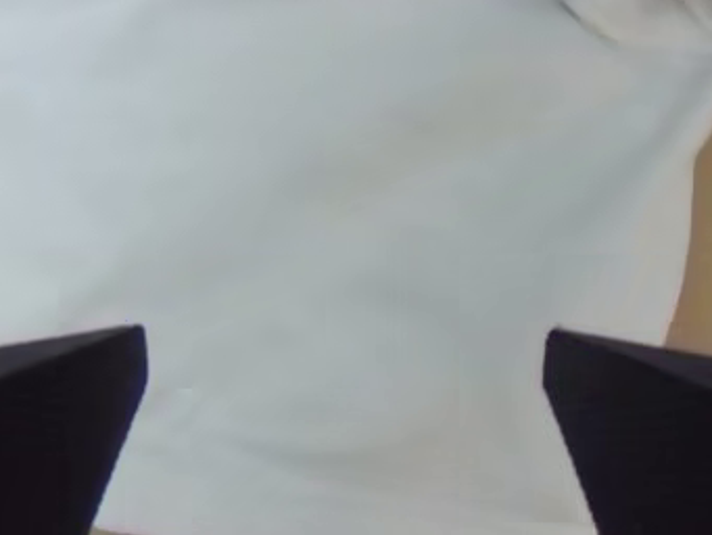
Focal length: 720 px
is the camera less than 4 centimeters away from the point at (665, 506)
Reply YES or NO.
NO

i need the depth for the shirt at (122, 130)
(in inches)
About 9 inches

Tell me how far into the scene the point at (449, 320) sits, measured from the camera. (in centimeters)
About 23 centimeters

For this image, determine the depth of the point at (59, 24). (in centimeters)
About 22 centimeters

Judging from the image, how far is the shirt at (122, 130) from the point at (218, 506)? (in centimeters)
About 12 centimeters

